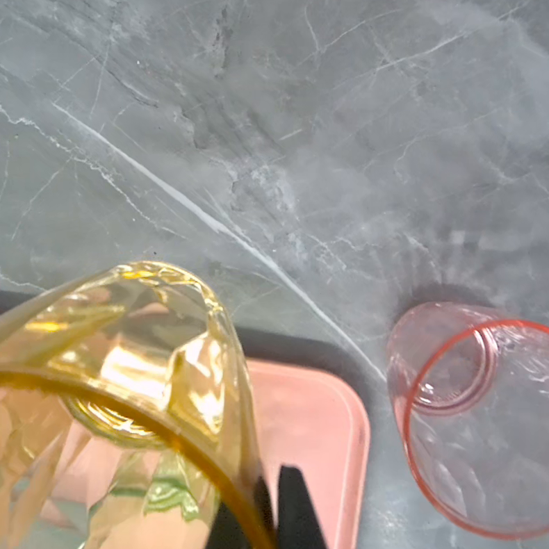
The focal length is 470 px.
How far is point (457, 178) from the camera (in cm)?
27.3
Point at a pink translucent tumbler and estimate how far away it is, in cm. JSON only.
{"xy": [501, 392], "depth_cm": 27.6}
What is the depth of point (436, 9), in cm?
26.9
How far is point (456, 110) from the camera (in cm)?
27.1
